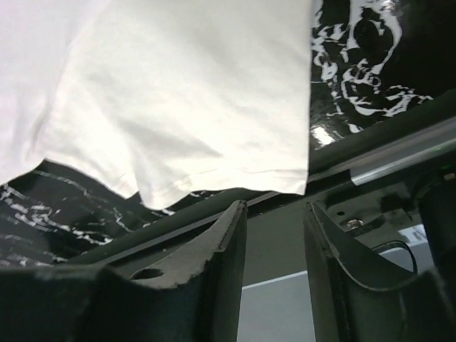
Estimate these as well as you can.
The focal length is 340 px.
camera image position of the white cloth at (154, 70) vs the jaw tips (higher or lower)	higher
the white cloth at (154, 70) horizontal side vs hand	left
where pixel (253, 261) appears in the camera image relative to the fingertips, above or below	below
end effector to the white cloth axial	8.8 cm
